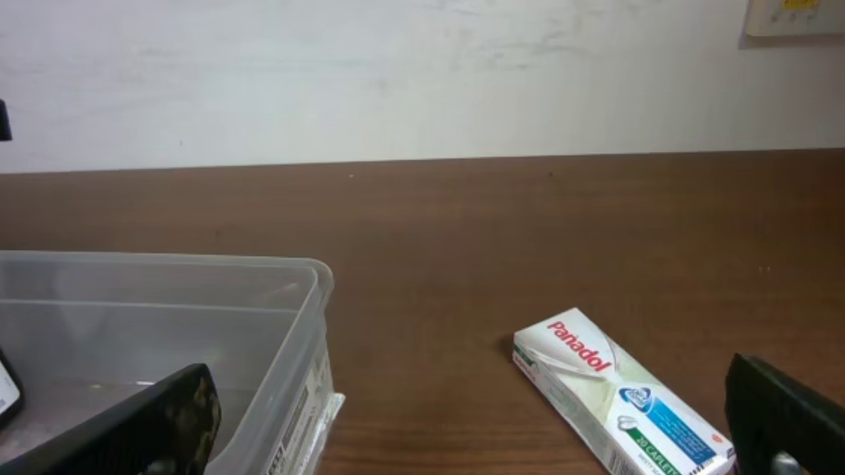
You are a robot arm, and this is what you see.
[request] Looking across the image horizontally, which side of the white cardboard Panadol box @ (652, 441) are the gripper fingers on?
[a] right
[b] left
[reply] b
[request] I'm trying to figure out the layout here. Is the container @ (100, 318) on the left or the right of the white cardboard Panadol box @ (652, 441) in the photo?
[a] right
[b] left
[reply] b
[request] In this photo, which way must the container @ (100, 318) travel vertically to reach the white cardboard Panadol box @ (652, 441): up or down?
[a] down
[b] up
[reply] a
